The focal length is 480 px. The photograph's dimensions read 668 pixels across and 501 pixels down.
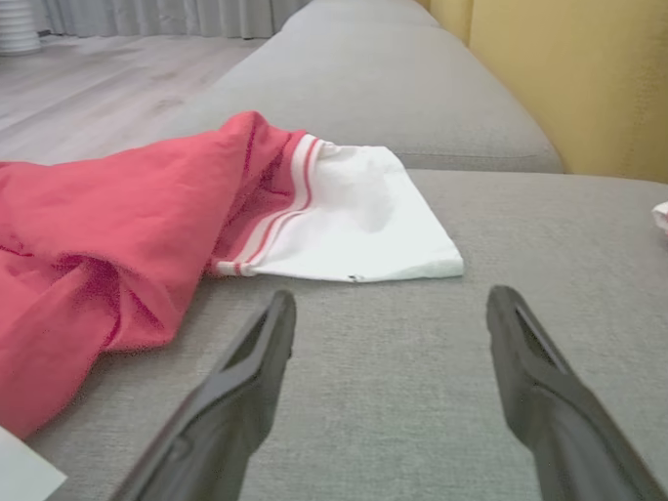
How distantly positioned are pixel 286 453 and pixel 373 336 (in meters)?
0.07

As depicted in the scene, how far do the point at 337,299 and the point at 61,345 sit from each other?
12.5cm

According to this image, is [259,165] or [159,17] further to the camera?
[159,17]

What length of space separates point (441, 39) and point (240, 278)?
111.2 cm

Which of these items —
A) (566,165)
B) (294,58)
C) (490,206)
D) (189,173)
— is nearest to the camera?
(189,173)

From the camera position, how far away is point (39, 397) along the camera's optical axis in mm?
191

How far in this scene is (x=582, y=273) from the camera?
0.28 m

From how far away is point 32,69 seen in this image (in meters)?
2.66

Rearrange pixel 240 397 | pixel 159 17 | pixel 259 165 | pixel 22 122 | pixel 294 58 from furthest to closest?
pixel 159 17 > pixel 22 122 > pixel 294 58 > pixel 259 165 > pixel 240 397

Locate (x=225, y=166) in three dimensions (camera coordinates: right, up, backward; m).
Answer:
(-0.063, 0.049, -0.290)

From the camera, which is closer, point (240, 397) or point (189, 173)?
point (240, 397)

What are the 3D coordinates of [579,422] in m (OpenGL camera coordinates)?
(0.036, -0.026, -0.067)

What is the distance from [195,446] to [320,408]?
136mm

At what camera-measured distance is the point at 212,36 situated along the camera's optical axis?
3.61 meters

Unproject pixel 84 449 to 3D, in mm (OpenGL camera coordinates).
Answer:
(-96, -77, -192)

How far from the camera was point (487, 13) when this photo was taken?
123.0 centimetres

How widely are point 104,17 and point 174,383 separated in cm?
413.3

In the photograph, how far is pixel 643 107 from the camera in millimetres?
516

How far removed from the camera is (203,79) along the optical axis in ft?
7.99

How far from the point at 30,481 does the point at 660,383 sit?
25.6 cm

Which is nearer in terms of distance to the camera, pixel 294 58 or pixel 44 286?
pixel 44 286

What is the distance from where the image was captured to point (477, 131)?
62.0 cm

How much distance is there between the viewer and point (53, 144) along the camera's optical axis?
1.67 meters
